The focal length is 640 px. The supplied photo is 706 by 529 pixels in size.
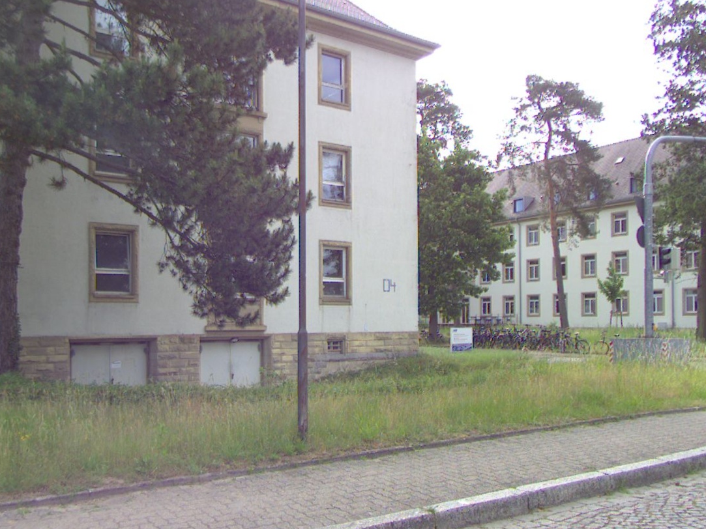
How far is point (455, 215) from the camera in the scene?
37.6 meters

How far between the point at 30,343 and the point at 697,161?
29379 mm

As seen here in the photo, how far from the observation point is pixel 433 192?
3967 centimetres

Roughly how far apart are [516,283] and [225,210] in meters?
63.7

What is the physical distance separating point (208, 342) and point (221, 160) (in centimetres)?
1212

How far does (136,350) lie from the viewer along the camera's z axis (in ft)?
62.4

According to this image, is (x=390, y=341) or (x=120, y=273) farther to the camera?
(x=390, y=341)

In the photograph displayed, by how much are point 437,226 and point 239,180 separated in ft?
93.8

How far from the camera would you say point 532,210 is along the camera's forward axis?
69519mm

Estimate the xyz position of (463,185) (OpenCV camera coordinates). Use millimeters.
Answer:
(6335, -4399, 39647)

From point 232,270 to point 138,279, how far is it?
24.3ft

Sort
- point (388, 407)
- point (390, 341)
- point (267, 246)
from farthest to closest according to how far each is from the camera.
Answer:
point (390, 341) → point (267, 246) → point (388, 407)

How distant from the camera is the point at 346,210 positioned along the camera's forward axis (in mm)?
24303

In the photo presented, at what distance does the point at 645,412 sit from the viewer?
1004 centimetres

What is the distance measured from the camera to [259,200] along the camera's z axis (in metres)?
10.1

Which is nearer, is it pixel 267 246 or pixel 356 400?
pixel 356 400

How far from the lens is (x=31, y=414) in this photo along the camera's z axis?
6.71 metres

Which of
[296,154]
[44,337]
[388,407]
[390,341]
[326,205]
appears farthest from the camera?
[390,341]

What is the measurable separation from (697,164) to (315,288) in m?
19.1

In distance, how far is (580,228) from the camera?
57150 mm

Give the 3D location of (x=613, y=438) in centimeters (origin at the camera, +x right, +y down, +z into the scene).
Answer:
(298, 196, 790)

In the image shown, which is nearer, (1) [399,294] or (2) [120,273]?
(2) [120,273]

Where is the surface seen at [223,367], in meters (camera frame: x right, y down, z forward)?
(-4.34, 3.29, 20.95)
